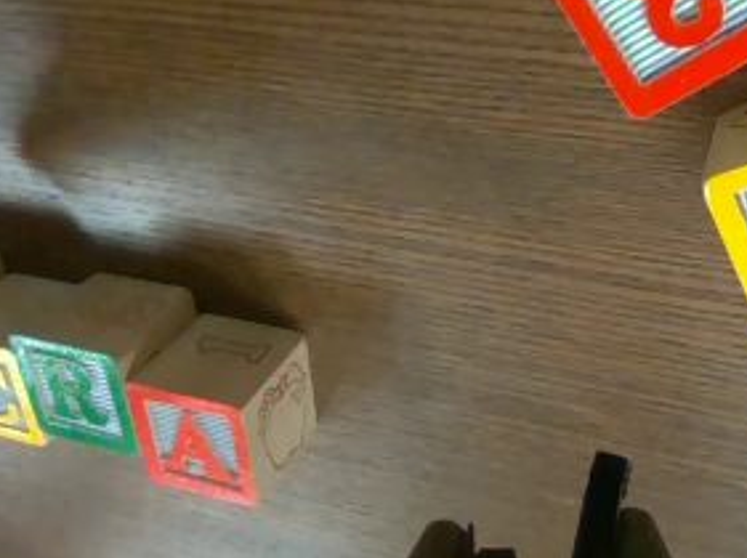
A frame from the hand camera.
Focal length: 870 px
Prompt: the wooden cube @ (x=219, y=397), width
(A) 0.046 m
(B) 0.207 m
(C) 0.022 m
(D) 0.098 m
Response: (A) 0.046 m

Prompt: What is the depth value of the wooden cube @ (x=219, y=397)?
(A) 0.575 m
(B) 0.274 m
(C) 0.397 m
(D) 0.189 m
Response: (D) 0.189 m

